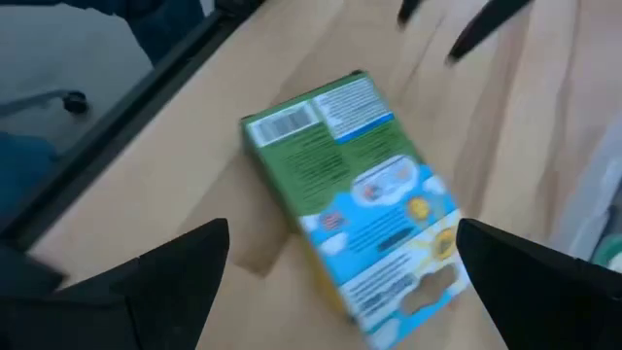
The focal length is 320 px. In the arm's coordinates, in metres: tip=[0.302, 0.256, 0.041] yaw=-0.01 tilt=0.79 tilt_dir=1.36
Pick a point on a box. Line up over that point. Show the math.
Box: pixel (370, 207)
Going straight down, the gripper lands at: (326, 243)
Gap right in the picture: about 0.020 m
Gap up in the picture: about 0.017 m
Picture right, in the arm's axes = (cos(yaw), sin(yaw)) = (cos(-0.01), sin(-0.01)) = (1.000, -0.010)
Picture up, in the arm's axes = (-sin(yaw), cos(yaw)) = (0.010, 1.000)
Move = gap right * picture right + gap up * picture up = 0.020 * (1.000, -0.010) + 0.017 * (0.010, 1.000) = (0.020, 0.017) m
Goal = tip + move = (0.302, 0.256) + (0.020, 0.017) = (0.322, 0.273) m
Distance to move = sqrt(0.020^2 + 0.017^2) = 0.026 m
Lined up before the move (within 0.02 m)? 0.026 >= 0.02, so no
